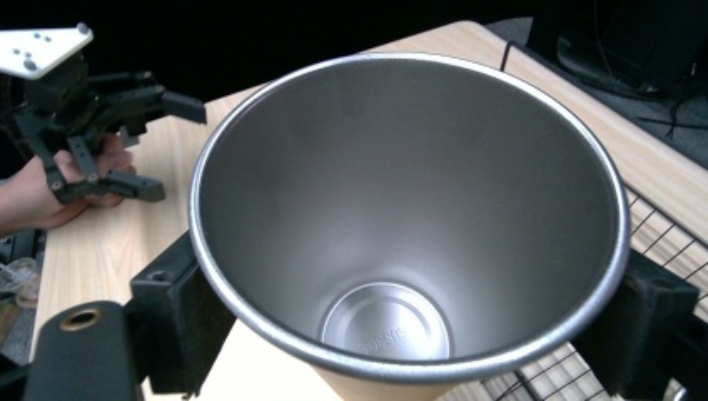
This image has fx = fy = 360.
front-most of pixel (x=662, y=348), pixel (x=271, y=147):
Pixel (x=662, y=348).
pixel (x=276, y=356) distance from lens:
26.9 cm.
camera depth of pixel (x=252, y=137):
8.7 cm.
pixel (x=191, y=324)–pixel (x=252, y=137) distance:
4.3 cm.
depth to pixel (x=97, y=216):
37.1 cm.
pixel (x=418, y=157) distance from lens:
11.1 cm.
